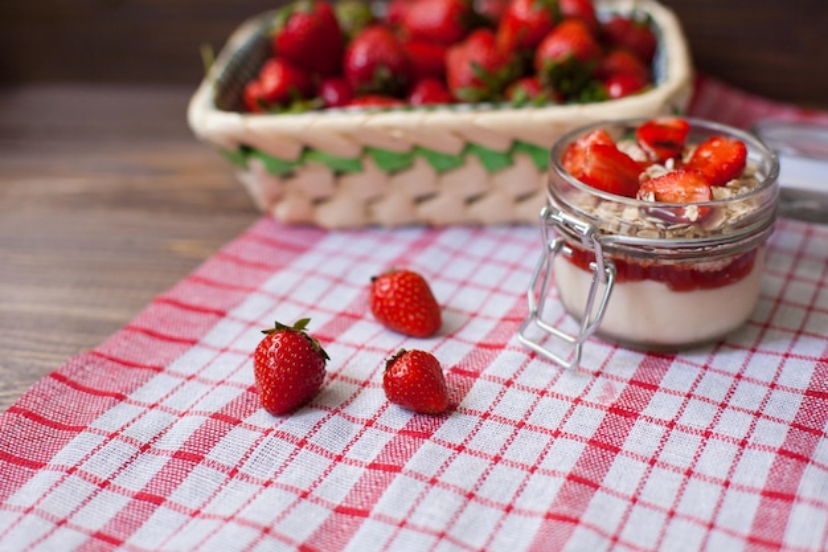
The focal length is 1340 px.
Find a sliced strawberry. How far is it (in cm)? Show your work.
Position in the image: (609, 170)
Edge pixels: (583, 158), (638, 183)
Size in the image = √((638 − 583)² + (183 − 158)²) = 60 px
Actual size ≈ 2.2 cm
Depth = focal length × actual size ÷ size in the image = 1340 × 2.2 ÷ 60 = 49.1 cm
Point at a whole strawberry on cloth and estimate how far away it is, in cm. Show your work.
Position in the image: (289, 367)
Edge pixels: (279, 414), (298, 321)
Size in the image = √((298 − 279)² + (414 − 321)²) = 95 px
Actual size ≈ 3.4 cm
Depth = focal length × actual size ÷ size in the image = 1340 × 3.4 ÷ 95 = 48.0 cm
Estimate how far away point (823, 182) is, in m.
0.587
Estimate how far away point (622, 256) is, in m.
0.484
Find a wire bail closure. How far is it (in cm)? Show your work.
Position in the image: (545, 279)
Edge pixels: (558, 364), (573, 217)
Size in the image = √((573 − 558)² + (364 − 217)²) = 148 px
Actual size ≈ 5.5 cm
Depth = focal length × actual size ÷ size in the image = 1340 × 5.5 ÷ 148 = 49.8 cm
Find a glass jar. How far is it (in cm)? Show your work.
Position in the image: (648, 256)
Edge pixels: (519, 330), (775, 205)
Size in the image = √((775 − 519)² + (330 − 205)²) = 285 px
Actual size ≈ 10.5 cm
Depth = focal length × actual size ÷ size in the image = 1340 × 10.5 ÷ 285 = 49.4 cm
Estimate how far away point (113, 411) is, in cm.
48.9
